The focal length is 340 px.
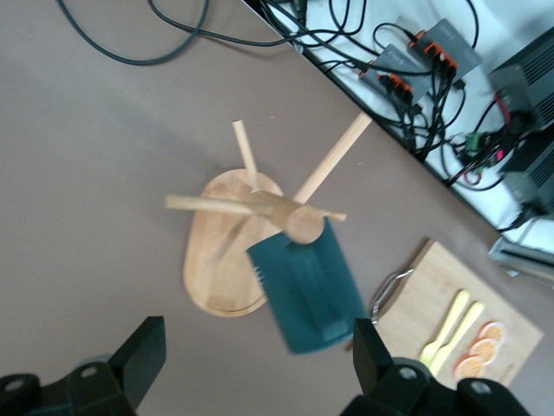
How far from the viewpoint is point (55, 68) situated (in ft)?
1.358

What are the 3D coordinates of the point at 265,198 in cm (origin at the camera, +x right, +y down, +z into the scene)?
(-1.3, -1.1, 29.3)

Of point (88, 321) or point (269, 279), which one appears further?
point (88, 321)

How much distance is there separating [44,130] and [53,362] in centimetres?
31.2

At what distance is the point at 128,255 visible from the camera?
462 mm

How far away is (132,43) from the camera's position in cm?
43.0

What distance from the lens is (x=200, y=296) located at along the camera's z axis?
48.4 centimetres

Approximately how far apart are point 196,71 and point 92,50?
0.426 feet

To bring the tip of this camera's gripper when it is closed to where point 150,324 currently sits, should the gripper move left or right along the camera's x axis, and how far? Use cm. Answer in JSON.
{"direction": "left", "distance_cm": 4.4}

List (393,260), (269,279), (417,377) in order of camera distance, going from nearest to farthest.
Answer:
(417,377) < (269,279) < (393,260)

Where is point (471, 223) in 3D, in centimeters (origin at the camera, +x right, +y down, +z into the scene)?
(33.9, 2.0, 58.9)

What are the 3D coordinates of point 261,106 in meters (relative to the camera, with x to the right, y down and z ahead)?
(-0.026, -0.151, 0.481)

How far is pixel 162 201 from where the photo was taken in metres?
0.464

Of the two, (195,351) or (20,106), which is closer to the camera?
(20,106)

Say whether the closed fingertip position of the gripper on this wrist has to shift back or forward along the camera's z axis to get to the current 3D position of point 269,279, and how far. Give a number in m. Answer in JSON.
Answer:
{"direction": "forward", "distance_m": 0.110}

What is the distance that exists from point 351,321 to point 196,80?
373mm

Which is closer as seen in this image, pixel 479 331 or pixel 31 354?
pixel 31 354

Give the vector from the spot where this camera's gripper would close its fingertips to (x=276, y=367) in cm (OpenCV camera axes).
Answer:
(0.5, 18.9, 37.3)

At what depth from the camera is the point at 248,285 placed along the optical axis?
0.499 m

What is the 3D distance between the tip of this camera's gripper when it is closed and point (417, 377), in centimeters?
8.1

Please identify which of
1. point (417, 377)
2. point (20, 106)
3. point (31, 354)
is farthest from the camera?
point (31, 354)

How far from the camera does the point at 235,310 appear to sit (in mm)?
500

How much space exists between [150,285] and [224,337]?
13.7 cm

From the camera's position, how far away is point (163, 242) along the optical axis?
47.2cm

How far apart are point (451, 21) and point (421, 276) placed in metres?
0.420

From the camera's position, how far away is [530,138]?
58.6 centimetres

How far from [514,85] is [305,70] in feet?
1.134
